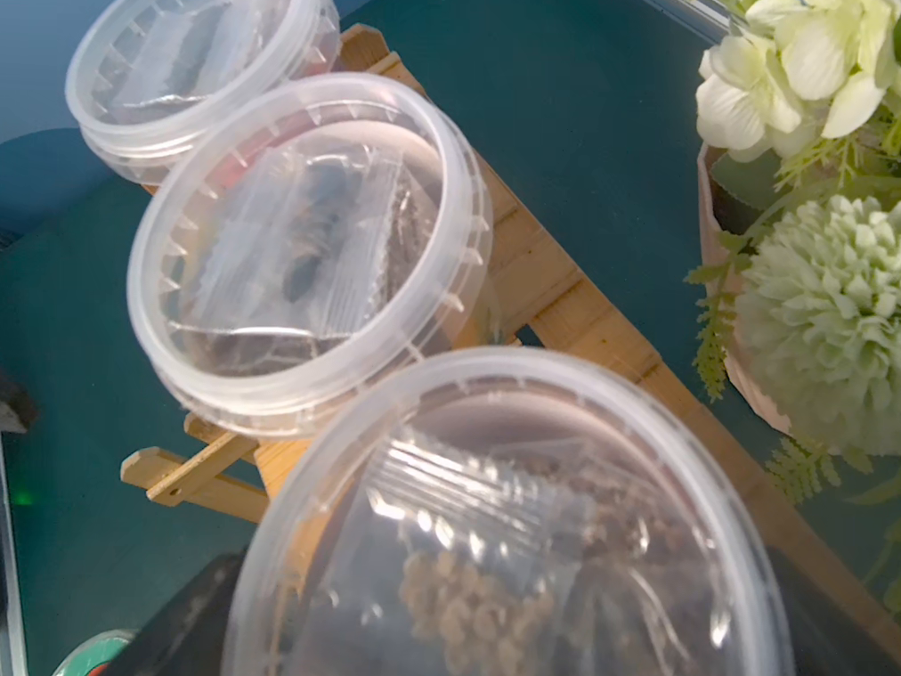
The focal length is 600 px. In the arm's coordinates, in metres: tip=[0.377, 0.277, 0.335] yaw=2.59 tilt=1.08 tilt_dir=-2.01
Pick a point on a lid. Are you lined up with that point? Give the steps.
Lid: at (309, 257)
Where the gripper would land if it went straight down: (489, 591)
Gap right in the picture ≈ -0.030 m
Gap up in the picture ≈ 0.050 m
Picture right, in the arm's axes = (cos(yaw), sin(yaw)) = (cos(2.59), sin(2.59)) = (-0.852, 0.524)
Picture up, in the arm's axes = (-sin(yaw), cos(yaw)) = (-0.524, -0.852)
Move = gap right · picture right + gap up · picture up = -0.030 · (-0.852, 0.524) + 0.050 · (-0.524, -0.852) = (-0.001, -0.058) m
New position = tip + move = (0.377, 0.277) + (-0.001, -0.058) = (0.376, 0.219) m
Distance to move = √((-0.001)² + (-0.058)²) = 0.058 m
Lined up (within 0.02 m)? 0.058 ≥ 0.02, so no
